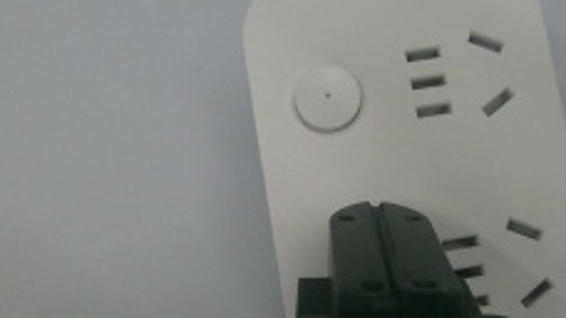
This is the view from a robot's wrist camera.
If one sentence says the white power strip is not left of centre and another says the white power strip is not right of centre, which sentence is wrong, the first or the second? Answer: the second
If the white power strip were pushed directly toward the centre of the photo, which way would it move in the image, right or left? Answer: left
